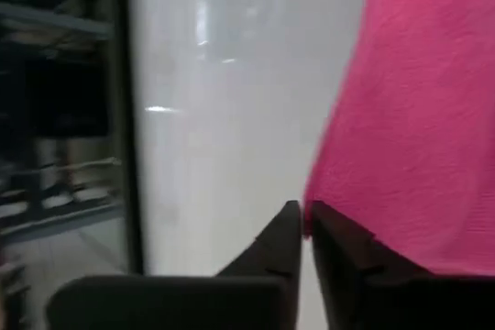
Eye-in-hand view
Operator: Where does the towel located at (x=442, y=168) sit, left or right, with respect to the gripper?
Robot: right
